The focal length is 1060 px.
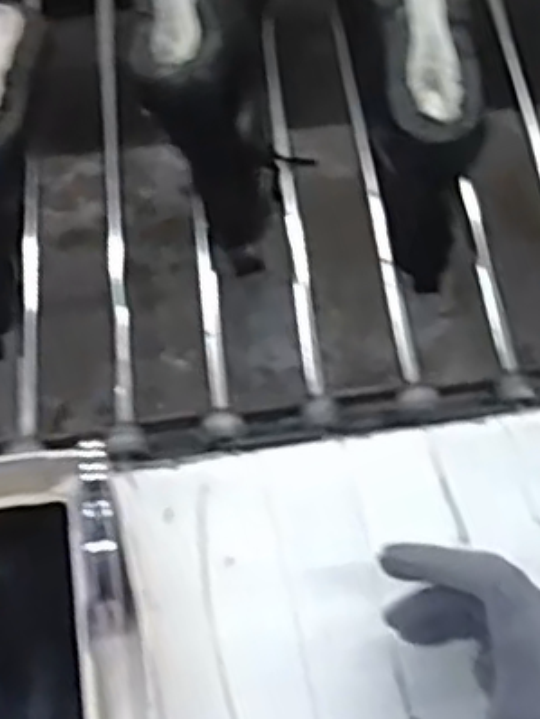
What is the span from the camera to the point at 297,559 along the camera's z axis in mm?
553

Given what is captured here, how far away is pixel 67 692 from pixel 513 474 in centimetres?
25.1

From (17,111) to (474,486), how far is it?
0.33 meters

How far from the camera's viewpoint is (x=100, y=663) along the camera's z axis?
1.716ft

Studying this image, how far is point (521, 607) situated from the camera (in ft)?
1.46

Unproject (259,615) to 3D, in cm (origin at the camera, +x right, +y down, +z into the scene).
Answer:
(-0.5, 12.7, 54.2)

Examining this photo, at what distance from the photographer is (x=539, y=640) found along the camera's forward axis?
441 millimetres

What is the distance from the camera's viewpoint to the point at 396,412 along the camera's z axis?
620mm

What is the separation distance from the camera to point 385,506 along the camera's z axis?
56.2 centimetres

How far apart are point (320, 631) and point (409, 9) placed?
0.39 meters

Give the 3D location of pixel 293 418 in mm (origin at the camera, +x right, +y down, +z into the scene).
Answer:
(14, 33, 619)

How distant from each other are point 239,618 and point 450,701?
109 mm

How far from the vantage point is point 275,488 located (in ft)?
1.87

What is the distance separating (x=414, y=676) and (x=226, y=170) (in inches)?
12.27

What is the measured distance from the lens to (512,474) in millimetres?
569

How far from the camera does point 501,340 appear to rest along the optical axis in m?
0.65

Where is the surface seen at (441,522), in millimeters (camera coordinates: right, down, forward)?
(89, 84, 558)
